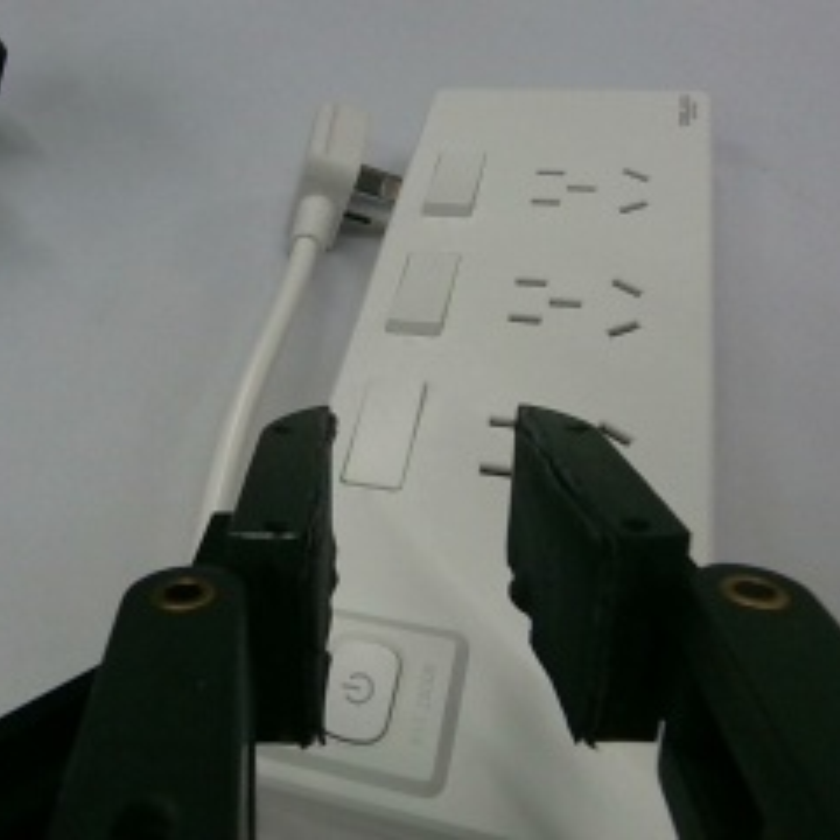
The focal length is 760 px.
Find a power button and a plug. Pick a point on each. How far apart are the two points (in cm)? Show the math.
Power button: at (362, 659), depth ≈ 14.2 cm
Plug: at (348, 190), depth ≈ 22.7 cm
Difference in the image plane ≈ 11.3 cm
Depth difference = 22.7 − 14.2 = 8.5 cm
Straight-line distance = √(difference in the image plane² + depth difference²) = √(11.3² + 8.5²) = 14.1 cm
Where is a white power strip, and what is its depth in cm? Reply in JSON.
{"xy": [537, 299], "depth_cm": 19.1}
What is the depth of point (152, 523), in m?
0.20
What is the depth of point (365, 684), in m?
0.14
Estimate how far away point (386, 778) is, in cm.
13.1
